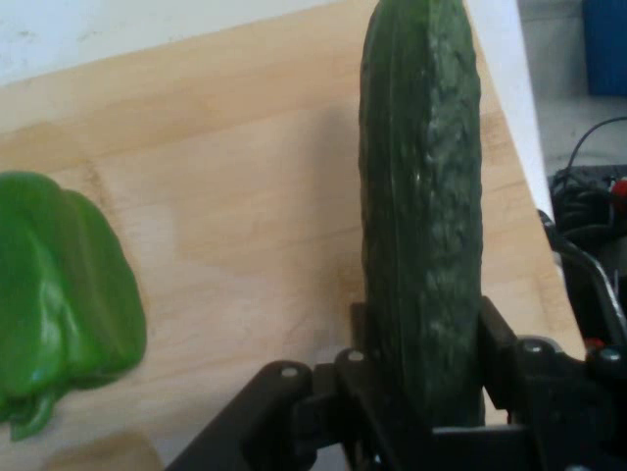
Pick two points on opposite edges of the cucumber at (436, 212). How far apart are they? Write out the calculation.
Actual size ≈ 3.1 cm
Opposite edges: (362, 213), (480, 212)
Size in pixels = √((480 − 362)² + (213 − 212)²) = 118 px
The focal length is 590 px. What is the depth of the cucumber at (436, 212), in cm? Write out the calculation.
Distance = focal length × actual size ÷ size in pixels = 590 × 3.1 ÷ 118 = 15.5 cm
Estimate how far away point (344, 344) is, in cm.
24.4
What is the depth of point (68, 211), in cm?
21.2
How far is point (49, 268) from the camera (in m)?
0.190
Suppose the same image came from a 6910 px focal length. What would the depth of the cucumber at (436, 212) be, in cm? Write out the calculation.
Distance = focal length × actual size ÷ size in pixels = 6910 × 3.1 ÷ 118 = 181.5 cm
